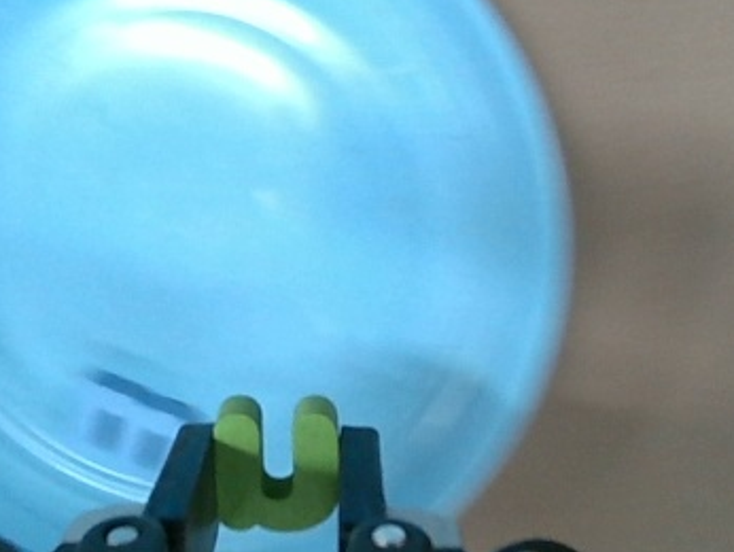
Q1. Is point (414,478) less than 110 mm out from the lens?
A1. No

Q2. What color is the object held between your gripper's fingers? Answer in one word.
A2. Green

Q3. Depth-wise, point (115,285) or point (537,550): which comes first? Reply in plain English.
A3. In the comparison between point (115,285) and point (537,550), the closer to the camera is point (537,550).

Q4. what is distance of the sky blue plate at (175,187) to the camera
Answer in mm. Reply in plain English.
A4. Along the camera's viewing axis, the sky blue plate at (175,187) is 220 mm out.

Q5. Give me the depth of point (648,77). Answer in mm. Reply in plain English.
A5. Seen from the camera, point (648,77) lies at a depth of 206 mm.

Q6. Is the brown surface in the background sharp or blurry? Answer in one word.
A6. Blurry

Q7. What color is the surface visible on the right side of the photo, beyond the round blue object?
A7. Plain brown

